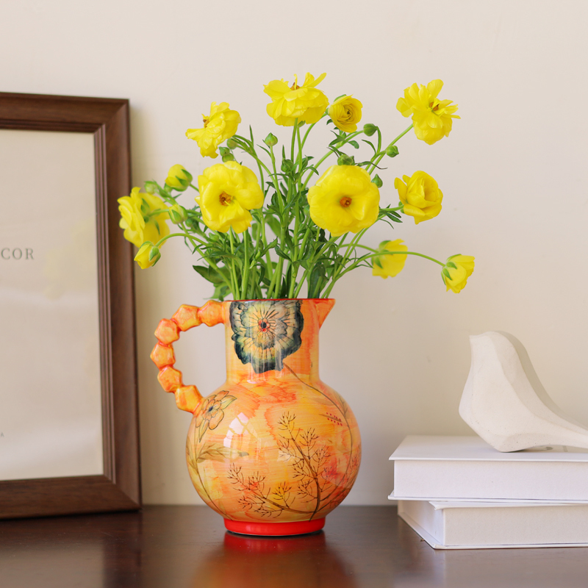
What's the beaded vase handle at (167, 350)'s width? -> The beaded vase handle at (167, 350): about 0.065 meters.
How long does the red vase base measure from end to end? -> Somewhere around 0.088 meters.
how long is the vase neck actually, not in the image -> It measures roughly 0.102 meters.
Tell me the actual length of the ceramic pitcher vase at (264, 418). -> close to 0.210 meters
